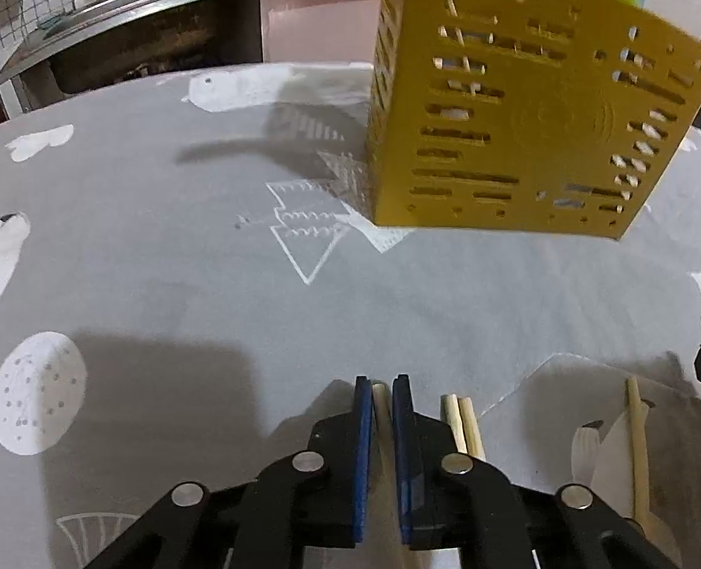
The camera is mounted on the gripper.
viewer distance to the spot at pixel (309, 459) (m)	0.076
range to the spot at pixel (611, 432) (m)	0.122
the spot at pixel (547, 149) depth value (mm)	146
